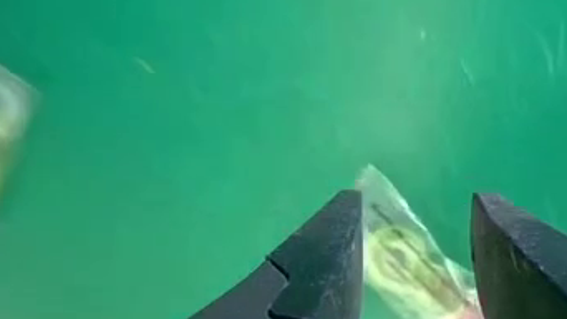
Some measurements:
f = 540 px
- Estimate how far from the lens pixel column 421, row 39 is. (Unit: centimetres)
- 21.3 cm
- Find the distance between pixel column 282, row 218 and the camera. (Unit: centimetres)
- 23.3 cm
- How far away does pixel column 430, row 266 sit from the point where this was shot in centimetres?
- 21.0 cm
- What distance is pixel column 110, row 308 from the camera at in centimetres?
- 26.0 cm
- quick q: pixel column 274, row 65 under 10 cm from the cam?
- no
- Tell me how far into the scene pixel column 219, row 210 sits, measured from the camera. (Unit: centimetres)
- 24.2 cm
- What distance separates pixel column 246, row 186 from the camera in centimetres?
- 23.8 cm
